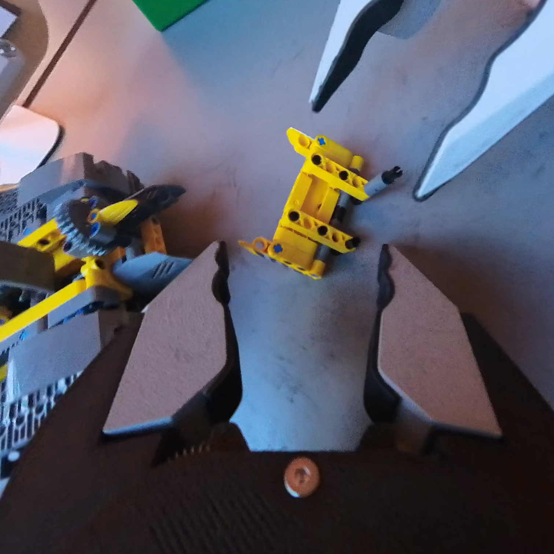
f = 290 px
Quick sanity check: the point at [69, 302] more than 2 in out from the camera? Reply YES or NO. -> YES
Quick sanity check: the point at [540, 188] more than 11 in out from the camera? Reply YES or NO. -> NO
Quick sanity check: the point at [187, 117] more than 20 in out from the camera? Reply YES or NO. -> NO
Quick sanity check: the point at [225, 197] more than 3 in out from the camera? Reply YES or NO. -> YES
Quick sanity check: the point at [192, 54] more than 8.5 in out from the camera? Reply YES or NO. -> YES
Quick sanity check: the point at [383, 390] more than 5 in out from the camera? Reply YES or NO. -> NO
